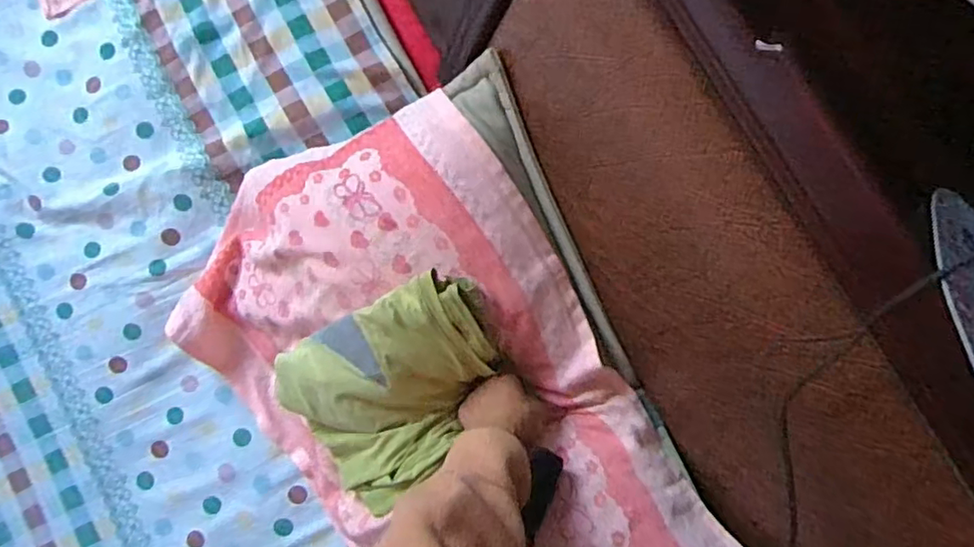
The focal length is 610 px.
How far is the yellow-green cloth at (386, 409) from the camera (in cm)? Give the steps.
Edges: (308, 426), (480, 295)
Actual span ≈ 22.1 cm
Apparent span = √((480 - 308)² + (426 - 295)²) = 216 px
Distance = focal length · actual span / apparent span = 610 · 22.1 / 216 = 62.4 cm
